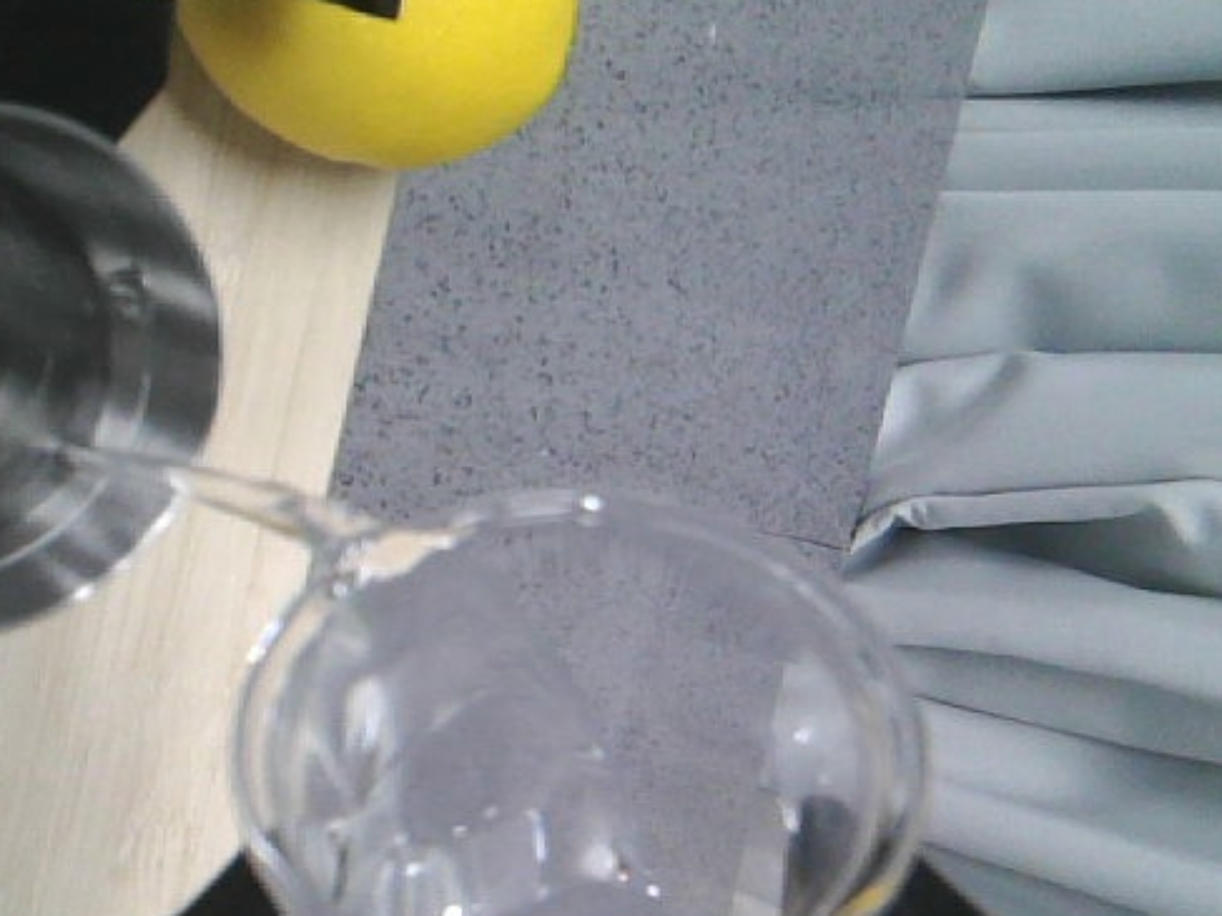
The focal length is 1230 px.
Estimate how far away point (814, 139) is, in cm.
45.9
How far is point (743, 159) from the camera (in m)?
0.427
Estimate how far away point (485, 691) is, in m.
0.108
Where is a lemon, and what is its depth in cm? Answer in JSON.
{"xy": [407, 91], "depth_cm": 21.0}
